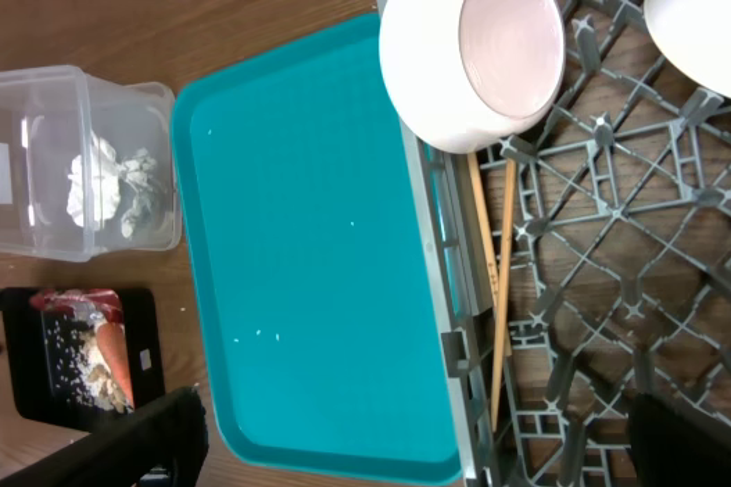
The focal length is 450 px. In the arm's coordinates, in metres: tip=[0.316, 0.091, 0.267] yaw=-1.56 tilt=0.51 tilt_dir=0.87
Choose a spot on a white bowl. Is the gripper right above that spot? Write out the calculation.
White bowl: pixel (472, 53)
Going straight down, the gripper lands at: (558, 260)
Error right in the image ~ -0.035 m
Error up in the image ~ 0.121 m
Image right, in the arm's axes = (cos(yaw), sin(yaw)) = (cos(-1.56), sin(-1.56)) = (0.011, -1.000)
Image up, in the arm's axes = (-sin(yaw), cos(yaw)) = (1.000, 0.011)
Move = error right * image right + error up * image up = -0.035 * (0.011, -1.000) + 0.121 * (1.000, 0.011) = (0.121, 0.036) m
Target = tip + move = (0.316, 0.091) + (0.121, 0.036) = (0.437, 0.127) m
Distance to move = sqrt(0.121**2 + 0.036**2) = 0.126 m
Lined up (within 0.02 m)? 0.126 >= 0.02, so no
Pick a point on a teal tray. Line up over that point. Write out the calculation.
Teal tray: pixel (328, 376)
Going straight down, the gripper lands at: (558, 260)
Error right in the image ~ -0.215 m
Error up in the image ~ -0.128 m
Image right, in the arm's axes = (cos(yaw), sin(yaw)) = (cos(-1.56), sin(-1.56)) = (0.011, -1.000)
Image up, in the arm's axes = (-sin(yaw), cos(yaw)) = (1.000, 0.011)
Move = error right * image right + error up * image up = -0.215 * (0.011, -1.000) + (-0.128) * (1.000, 0.011) = (-0.130, 0.214) m
Target = tip + move = (0.316, 0.091) + (-0.130, 0.214) = (0.186, 0.305) m
Distance to move = sqrt((-0.130)**2 + 0.214**2) = 0.250 m
Lined up before moving (within 0.02 m)? 0.250 >= 0.02, so no
